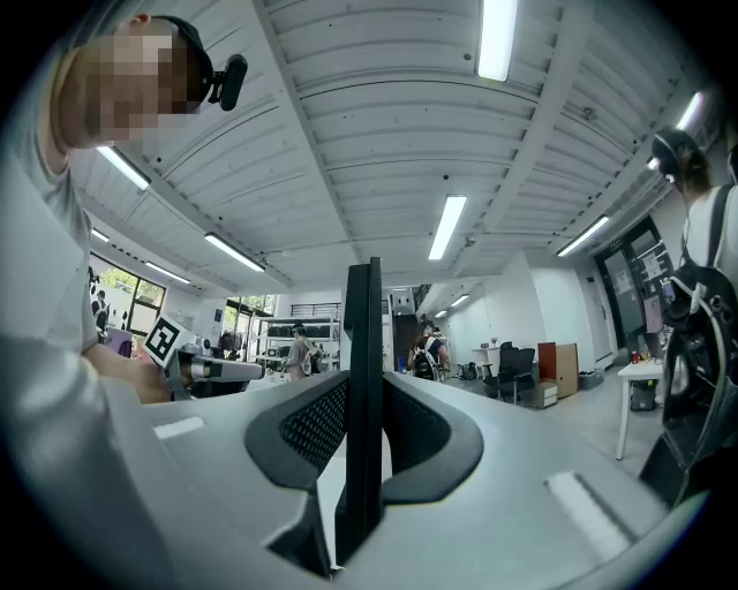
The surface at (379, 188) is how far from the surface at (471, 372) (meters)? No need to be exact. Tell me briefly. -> Estimated: 4.5 meters.
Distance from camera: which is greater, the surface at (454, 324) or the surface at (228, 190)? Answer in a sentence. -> The surface at (454, 324) is the more distant one.
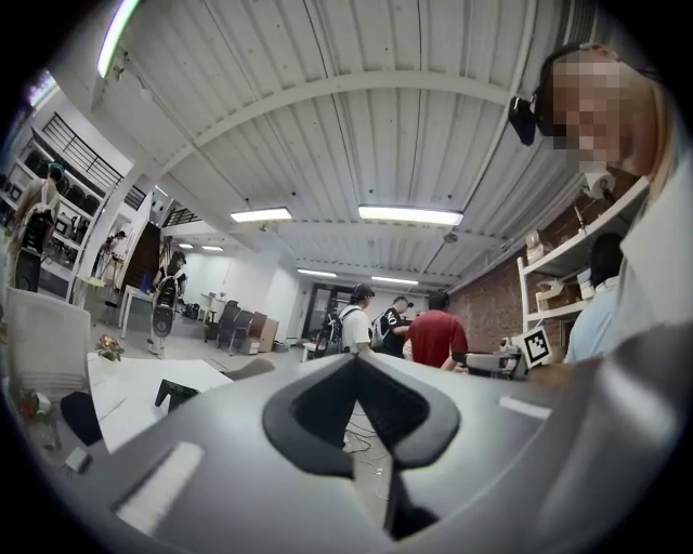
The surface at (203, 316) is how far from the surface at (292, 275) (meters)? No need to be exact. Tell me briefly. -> Estimated: 3.0 meters.
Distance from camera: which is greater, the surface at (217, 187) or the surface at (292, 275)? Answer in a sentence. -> The surface at (292, 275) is the more distant one.
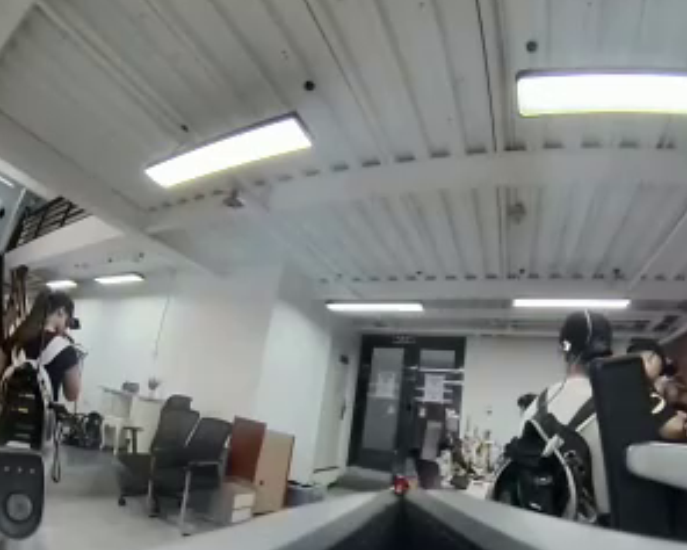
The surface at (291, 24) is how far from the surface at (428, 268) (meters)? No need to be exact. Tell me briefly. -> Estimated: 2.8 meters.
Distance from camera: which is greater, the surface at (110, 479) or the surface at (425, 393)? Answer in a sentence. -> The surface at (425, 393) is the more distant one.
